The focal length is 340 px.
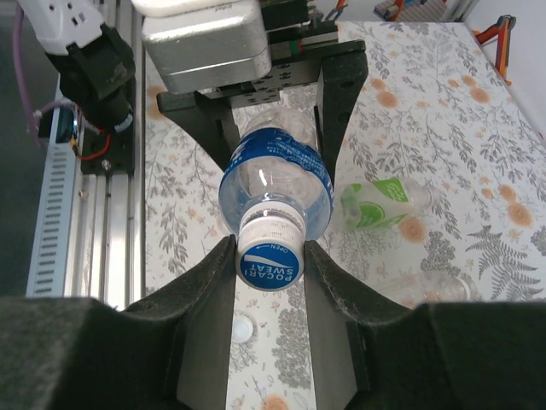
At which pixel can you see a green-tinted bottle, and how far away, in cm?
(375, 204), 44.2 cm

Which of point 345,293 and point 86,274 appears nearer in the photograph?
point 345,293

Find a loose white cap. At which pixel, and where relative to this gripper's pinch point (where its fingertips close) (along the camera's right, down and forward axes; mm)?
(243, 327), offset (-36, 129, 253)

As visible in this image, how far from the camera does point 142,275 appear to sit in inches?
16.50

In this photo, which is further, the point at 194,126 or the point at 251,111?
the point at 251,111

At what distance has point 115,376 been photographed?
4.3 cm

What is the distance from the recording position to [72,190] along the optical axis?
45.9 cm

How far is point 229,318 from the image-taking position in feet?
0.391

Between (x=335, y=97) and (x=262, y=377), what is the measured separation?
1.077ft

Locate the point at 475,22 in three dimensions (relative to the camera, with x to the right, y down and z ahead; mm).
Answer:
(477, -430, 789)

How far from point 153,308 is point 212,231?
1.275ft

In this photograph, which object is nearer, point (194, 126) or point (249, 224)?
point (249, 224)

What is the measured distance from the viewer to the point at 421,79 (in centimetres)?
66.0

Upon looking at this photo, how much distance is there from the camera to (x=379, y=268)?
1.517ft

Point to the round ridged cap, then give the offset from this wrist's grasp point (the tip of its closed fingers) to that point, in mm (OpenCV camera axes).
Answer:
(270, 260), offset (0, 4, -13)

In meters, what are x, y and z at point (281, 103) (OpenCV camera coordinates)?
(0.011, -0.173, 0.582)

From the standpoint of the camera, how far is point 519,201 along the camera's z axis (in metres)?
0.549

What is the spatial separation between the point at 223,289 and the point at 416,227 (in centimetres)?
45.7

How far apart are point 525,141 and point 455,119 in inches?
5.42

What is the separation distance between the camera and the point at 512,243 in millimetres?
509
